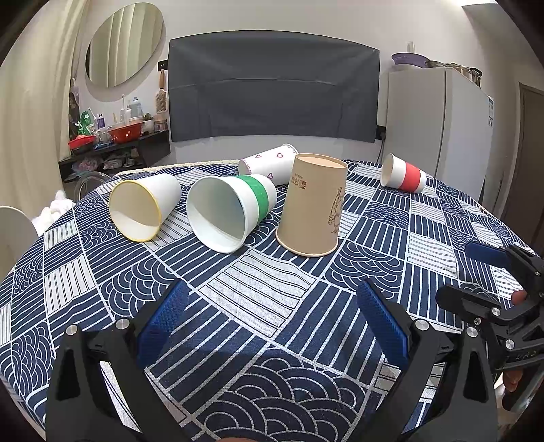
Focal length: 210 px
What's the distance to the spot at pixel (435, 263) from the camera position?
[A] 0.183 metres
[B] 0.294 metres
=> A
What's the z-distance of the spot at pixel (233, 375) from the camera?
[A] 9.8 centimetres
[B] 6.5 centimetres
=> A
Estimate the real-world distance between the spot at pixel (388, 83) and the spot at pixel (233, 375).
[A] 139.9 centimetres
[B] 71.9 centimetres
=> A
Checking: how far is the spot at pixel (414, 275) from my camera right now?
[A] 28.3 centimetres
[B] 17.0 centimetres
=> B
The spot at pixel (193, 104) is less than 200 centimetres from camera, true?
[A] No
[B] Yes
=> B
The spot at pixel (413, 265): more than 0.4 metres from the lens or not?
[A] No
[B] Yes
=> A
